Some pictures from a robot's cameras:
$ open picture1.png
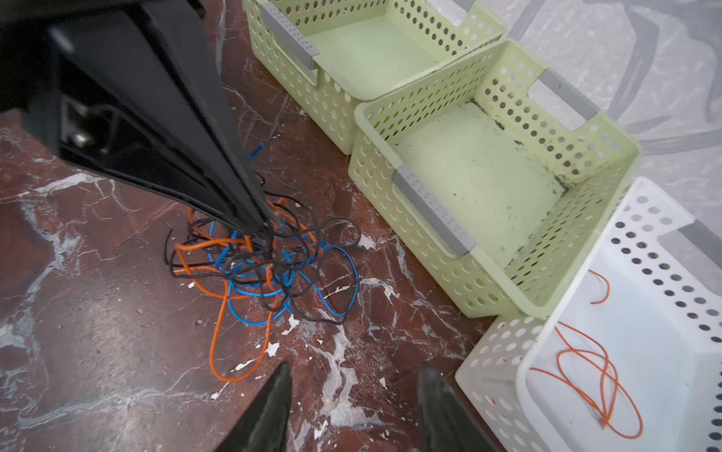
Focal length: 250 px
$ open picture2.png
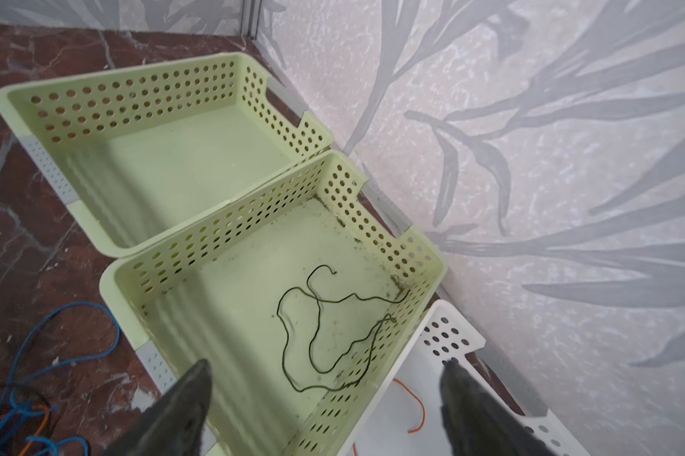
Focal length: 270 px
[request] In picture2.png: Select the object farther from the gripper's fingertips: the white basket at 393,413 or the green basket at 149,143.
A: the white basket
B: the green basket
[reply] B: the green basket
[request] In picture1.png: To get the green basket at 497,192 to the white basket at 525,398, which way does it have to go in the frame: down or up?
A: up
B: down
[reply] B: down
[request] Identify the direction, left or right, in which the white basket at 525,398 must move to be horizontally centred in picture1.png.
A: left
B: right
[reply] A: left
